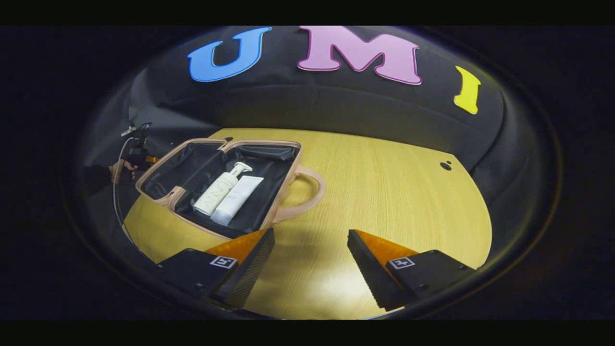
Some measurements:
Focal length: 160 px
[request] How far back from the lens is point (x=336, y=274) (cm)?
[reply] 20
[request] How far into the scene is point (x=315, y=203), counting from the camera (cm)?
[reply] 28
[request] depth of point (x=235, y=90) relative to point (x=395, y=184), how much more
I need it in cm.
[reply] 6
[request] Tell me: point (x=193, y=127) or point (x=296, y=151), which is nearer the camera?
[reply] point (x=296, y=151)
[request] depth of point (x=237, y=138)
I need it in cm.
[reply] 56
[request] distance from point (x=395, y=184) to point (x=296, y=151) (cm)?
[reply] 28
[request] What's the straight distance from point (x=336, y=274) over to point (x=235, y=90) (cm)?
[reply] 66
